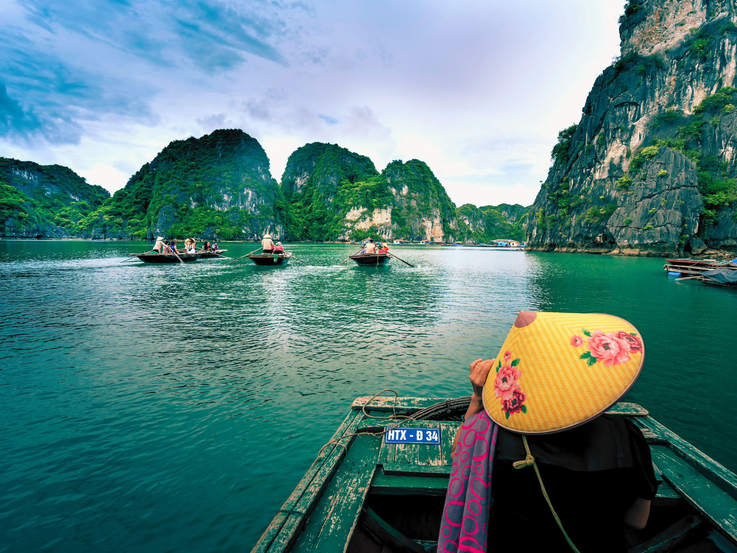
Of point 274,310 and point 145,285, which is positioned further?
point 145,285

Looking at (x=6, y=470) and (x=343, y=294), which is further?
(x=343, y=294)

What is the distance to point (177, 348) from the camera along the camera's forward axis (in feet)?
27.3

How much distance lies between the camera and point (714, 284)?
19.6 m

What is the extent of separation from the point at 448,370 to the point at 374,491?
16.3 ft

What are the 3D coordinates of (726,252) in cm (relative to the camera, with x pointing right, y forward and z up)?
(5037, 4295, 333)

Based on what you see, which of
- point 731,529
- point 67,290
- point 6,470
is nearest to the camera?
point 731,529

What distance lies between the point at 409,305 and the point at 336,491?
38.7ft

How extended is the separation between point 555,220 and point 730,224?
2651cm

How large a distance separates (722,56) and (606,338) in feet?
247

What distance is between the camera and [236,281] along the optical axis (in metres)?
20.9

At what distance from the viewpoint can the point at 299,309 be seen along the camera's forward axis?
1309 centimetres

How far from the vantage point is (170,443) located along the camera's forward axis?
467 cm

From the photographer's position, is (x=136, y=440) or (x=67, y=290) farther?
(x=67, y=290)

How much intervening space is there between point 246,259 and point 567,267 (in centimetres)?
3530

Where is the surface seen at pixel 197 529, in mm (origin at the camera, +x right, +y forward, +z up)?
(-1738, 3373, -2596)

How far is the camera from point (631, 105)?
53.4 m

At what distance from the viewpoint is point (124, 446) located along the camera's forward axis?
464 cm

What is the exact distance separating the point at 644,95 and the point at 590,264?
132 feet

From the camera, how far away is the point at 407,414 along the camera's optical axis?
3510mm

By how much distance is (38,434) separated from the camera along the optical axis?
4.95 meters

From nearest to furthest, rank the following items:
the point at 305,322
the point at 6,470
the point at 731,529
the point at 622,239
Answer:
the point at 731,529
the point at 6,470
the point at 305,322
the point at 622,239

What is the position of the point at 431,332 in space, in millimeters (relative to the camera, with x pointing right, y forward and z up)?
(2003, 9912, -1747)
